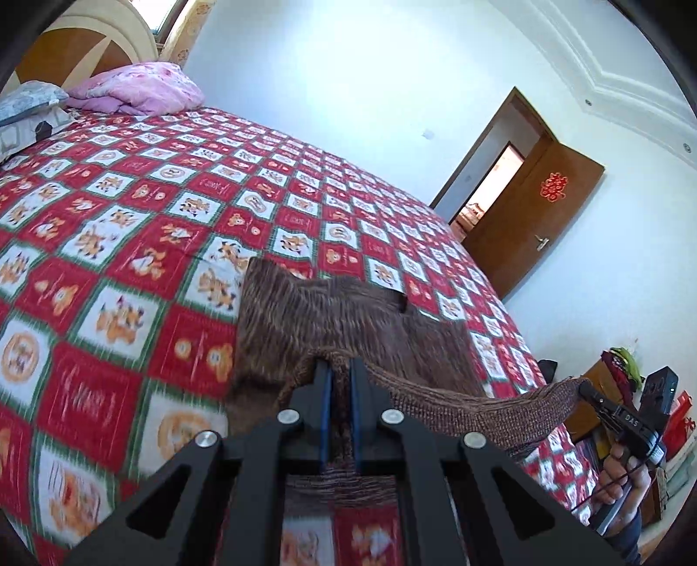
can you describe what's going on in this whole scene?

this is a bedroom seen at a tilt, with a big patterned bed taking up most of the view and a brown knitted garment laid out on it. dark gripper fingers reach in from the bottom, and a hand at the lower right is holding another dark gripper device that has hold of part of the garment. behind the bed are pale walls and an open doorway.

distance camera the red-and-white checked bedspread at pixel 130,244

25.5 centimeters

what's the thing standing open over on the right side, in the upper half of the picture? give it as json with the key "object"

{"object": "brown door"}

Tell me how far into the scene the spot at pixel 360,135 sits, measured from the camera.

188.5 centimeters

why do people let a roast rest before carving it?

resting lets the juices settle back into the meat so fewer of them run out when you cut it.

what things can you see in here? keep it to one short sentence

there's a bed with a patterned cover, pillows, a pink bundle of bedding, a brown knitted garment, a door, a hand and some dark grippers.

